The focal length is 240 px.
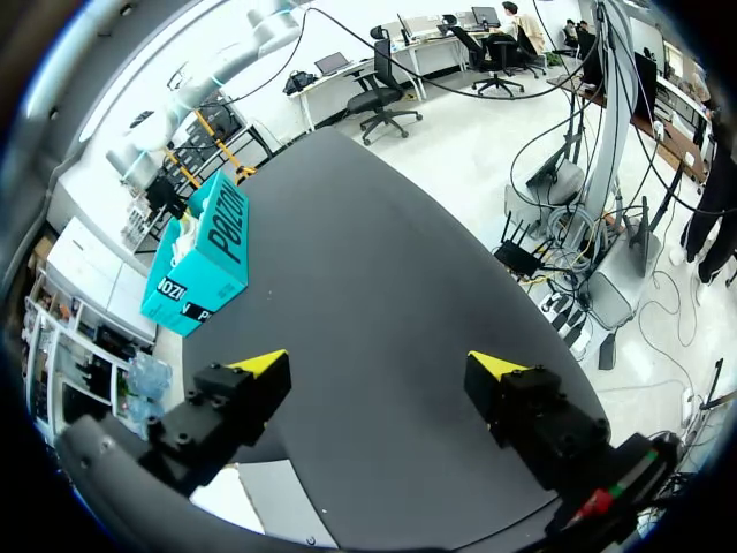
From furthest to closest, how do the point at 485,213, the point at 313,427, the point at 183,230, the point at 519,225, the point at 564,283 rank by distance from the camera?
the point at 485,213
the point at 519,225
the point at 564,283
the point at 183,230
the point at 313,427

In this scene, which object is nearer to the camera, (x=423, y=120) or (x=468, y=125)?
(x=468, y=125)

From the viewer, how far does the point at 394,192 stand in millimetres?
462

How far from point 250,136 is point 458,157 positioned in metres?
2.630

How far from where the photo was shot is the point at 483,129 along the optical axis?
1722mm

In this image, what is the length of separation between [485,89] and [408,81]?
1.227 meters

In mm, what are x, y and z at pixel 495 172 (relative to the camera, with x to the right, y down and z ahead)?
(833, -676, 1416)

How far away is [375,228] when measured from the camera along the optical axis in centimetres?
42.9

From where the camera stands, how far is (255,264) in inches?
20.17

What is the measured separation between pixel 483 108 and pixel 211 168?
346.3 cm

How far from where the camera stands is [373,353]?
0.313 meters

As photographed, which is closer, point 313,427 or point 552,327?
point 552,327

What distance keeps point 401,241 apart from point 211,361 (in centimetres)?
46.7

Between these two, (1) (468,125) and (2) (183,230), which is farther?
(1) (468,125)

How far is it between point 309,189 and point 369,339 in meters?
0.438

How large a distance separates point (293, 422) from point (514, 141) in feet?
7.116

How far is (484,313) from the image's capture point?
0.284 metres

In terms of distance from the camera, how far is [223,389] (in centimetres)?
6.1

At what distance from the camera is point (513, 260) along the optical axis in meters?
0.933

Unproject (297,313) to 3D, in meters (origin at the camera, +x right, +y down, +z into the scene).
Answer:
(-0.129, 0.073, 0.393)

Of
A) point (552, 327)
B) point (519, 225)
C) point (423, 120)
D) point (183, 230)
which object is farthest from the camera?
point (423, 120)

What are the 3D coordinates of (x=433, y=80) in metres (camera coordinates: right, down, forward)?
(0.925, -2.964, 2.827)

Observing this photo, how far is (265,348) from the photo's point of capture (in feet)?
1.249
